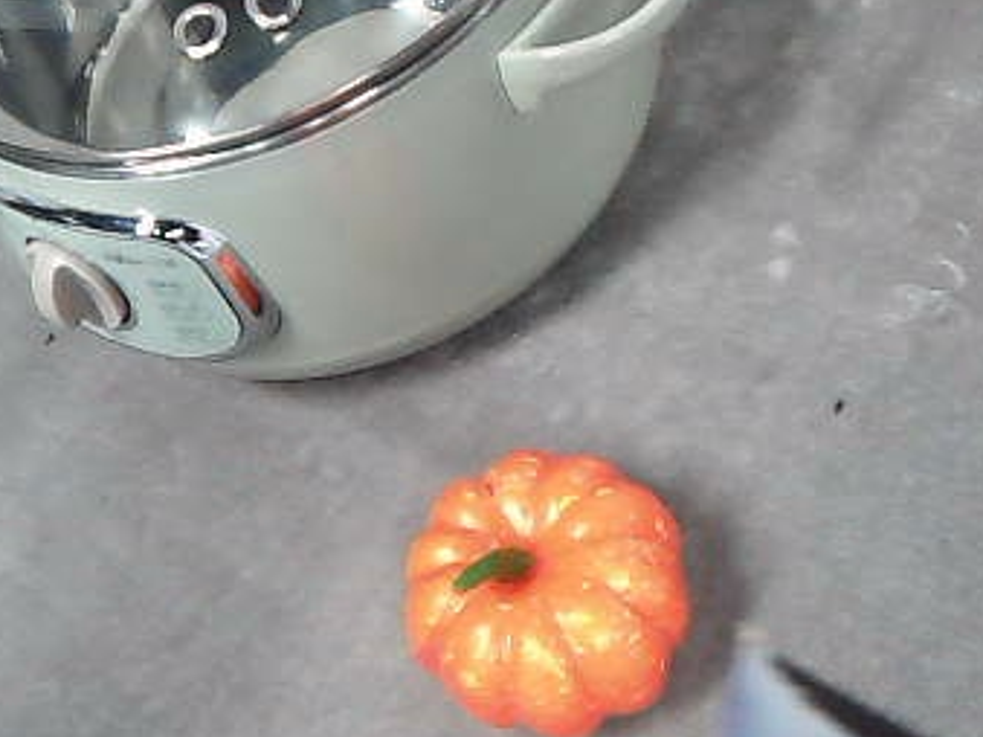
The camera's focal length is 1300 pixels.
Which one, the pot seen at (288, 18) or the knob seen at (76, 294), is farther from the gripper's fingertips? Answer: The pot.
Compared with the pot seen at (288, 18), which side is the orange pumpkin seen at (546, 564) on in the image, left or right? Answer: Right.
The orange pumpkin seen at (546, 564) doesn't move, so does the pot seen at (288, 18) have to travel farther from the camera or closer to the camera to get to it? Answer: Closer.
